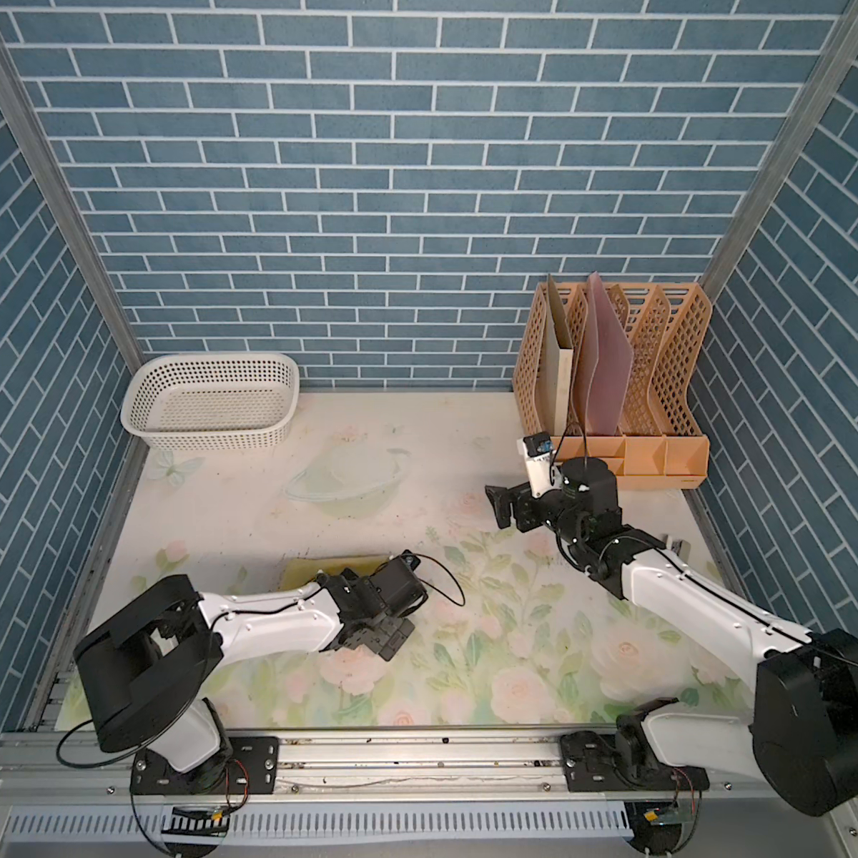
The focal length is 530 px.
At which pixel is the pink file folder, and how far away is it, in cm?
(604, 354), 93.7 cm
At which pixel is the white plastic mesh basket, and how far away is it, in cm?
(180, 403), 120.5 cm
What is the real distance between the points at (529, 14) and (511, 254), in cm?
36.7
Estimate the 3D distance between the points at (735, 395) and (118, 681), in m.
1.08
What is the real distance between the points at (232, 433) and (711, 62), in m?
0.99
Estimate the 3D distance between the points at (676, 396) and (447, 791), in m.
0.89
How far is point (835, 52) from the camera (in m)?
0.74
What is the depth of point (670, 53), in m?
0.76
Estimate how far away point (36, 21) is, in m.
0.72
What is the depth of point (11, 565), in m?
0.80
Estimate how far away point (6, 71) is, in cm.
75.1
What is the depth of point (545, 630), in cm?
88.1
